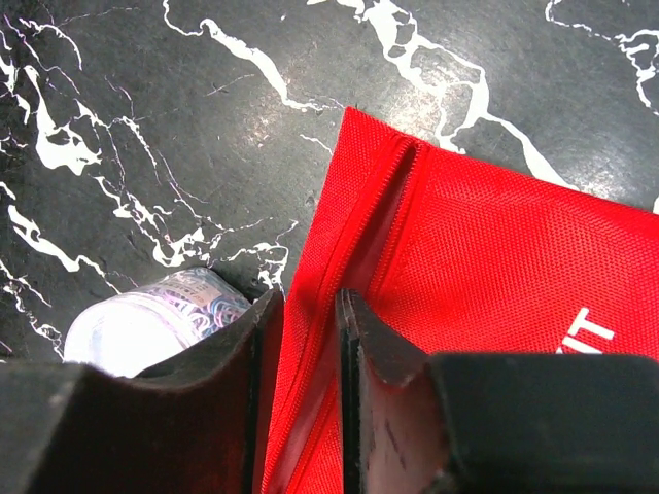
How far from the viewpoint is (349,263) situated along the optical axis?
145 mm

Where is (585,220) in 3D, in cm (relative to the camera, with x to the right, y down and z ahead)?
(8.4, -1.0, 13.2)

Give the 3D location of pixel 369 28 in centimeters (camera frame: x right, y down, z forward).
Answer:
(1.5, -8.3, 15.1)

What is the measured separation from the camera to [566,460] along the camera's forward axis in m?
0.029

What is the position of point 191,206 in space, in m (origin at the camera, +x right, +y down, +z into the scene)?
(-0.064, -0.021, 0.186)

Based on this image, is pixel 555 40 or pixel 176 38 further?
pixel 176 38

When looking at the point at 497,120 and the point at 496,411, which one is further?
the point at 497,120

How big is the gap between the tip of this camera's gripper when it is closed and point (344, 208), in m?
0.035

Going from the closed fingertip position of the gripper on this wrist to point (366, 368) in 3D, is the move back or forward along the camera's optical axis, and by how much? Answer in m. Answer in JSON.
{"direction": "back", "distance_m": 0.072}

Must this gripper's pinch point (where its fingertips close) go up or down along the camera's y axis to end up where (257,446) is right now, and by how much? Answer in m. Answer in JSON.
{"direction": "down", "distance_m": 0.031}

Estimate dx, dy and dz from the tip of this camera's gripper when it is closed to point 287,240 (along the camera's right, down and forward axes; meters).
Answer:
(-0.010, -0.021, 0.028)

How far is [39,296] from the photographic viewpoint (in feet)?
0.735

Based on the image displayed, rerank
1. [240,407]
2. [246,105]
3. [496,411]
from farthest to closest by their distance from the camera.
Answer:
[246,105] > [240,407] > [496,411]

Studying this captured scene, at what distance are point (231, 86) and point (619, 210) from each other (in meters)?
0.153

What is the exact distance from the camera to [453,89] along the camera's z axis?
14.7cm

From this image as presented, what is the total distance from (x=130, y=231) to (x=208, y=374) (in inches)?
5.97

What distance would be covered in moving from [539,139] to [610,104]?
2.4 cm

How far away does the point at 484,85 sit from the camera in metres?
0.145

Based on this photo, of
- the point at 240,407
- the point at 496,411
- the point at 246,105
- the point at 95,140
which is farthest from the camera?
the point at 95,140

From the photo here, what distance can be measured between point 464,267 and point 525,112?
0.194ft

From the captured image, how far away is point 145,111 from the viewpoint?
183 mm

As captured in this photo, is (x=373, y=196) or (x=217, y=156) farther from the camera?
(x=217, y=156)

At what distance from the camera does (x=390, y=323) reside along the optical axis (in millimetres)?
153

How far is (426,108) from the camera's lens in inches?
5.95

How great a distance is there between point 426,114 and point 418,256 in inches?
2.10

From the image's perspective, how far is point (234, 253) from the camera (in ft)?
0.608

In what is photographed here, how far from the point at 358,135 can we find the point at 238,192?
5.9cm
